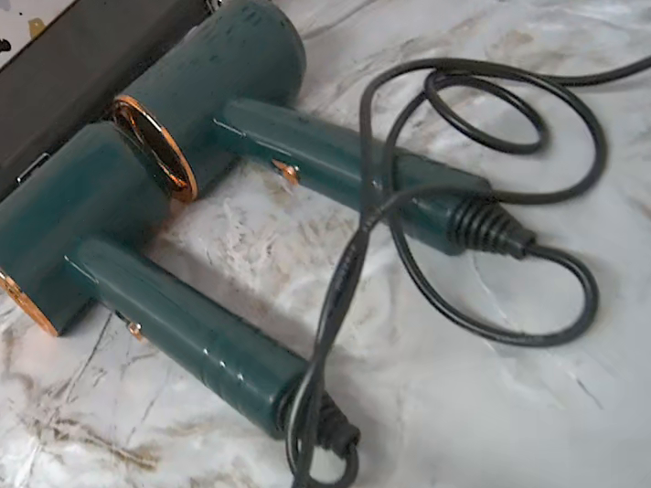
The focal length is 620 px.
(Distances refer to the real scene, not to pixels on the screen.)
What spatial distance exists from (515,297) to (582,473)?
0.074 metres

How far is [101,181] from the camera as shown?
0.339 meters

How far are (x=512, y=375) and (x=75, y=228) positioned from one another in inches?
9.06

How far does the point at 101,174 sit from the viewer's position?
34.1cm

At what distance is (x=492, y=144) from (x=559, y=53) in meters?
0.096

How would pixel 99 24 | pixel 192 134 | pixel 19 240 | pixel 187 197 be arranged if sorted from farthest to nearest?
1. pixel 99 24
2. pixel 187 197
3. pixel 192 134
4. pixel 19 240

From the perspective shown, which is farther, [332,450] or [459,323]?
[459,323]

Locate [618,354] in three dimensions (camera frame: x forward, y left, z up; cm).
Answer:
(23.8, -9.9, -3.8)

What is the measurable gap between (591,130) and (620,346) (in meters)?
0.111

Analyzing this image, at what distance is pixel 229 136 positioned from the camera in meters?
0.363

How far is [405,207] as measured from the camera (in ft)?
0.926

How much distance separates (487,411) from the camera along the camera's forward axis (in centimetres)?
23.6

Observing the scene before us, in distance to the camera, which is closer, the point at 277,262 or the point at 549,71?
the point at 277,262

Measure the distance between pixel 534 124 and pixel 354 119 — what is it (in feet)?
0.347

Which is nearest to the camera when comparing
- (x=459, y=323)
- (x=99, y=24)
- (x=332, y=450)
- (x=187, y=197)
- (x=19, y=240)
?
(x=332, y=450)

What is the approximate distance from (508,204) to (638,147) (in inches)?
2.19

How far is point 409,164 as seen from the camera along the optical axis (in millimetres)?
292

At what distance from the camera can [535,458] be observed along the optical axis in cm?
22.0

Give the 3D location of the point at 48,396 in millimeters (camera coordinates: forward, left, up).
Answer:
(317, 156, -79)

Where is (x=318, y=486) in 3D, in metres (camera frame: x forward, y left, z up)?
(0.215, 0.004, -0.081)

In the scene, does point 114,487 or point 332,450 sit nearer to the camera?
point 332,450

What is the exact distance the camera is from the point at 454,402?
0.243 m

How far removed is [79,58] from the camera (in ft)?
1.546
